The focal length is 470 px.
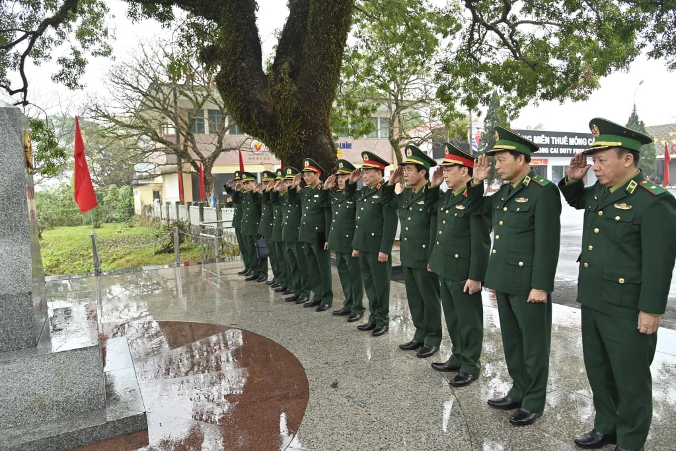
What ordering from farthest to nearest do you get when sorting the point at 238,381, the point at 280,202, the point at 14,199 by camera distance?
the point at 280,202, the point at 238,381, the point at 14,199

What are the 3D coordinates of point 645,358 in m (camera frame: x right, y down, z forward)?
(1.81, 0.78, 2.78)

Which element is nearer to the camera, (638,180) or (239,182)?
(638,180)

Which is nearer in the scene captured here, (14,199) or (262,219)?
(14,199)

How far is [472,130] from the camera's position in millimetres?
21484

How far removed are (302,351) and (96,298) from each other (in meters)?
4.80

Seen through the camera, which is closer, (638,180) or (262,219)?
(638,180)

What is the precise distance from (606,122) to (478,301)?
186 cm

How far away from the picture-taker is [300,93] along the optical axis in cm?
878

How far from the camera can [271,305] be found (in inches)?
280

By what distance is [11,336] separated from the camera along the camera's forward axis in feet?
11.4

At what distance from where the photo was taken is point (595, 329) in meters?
3.02

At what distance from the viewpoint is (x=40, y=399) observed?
3.39 meters

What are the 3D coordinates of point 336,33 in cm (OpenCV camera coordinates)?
(-4, -351, 863)

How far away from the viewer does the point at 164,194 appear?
1400 inches

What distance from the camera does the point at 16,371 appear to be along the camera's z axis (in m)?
3.33

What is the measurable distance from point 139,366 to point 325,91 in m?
6.01

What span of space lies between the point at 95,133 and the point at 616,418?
2367 cm

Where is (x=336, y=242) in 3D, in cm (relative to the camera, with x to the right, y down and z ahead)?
(-2, 22, 624)

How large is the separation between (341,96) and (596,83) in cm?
775

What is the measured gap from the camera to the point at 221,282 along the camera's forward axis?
358 inches

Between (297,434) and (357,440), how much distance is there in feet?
1.39

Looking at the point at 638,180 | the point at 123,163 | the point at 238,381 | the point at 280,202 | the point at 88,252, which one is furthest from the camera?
the point at 123,163
